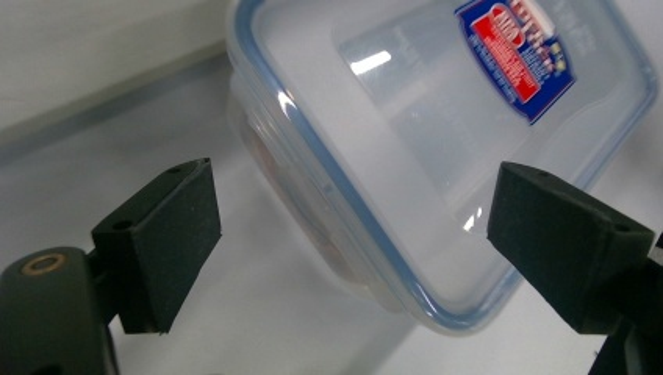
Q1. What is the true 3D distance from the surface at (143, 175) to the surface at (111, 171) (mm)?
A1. I'd say 11mm.

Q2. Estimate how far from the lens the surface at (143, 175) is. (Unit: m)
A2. Roughly 0.136m.

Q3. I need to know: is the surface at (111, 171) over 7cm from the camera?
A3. Yes

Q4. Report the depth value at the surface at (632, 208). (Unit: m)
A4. Looks like 0.264m.

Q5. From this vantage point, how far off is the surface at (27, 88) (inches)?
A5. Around 4.6in.

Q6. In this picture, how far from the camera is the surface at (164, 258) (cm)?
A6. Close to 7.3cm.

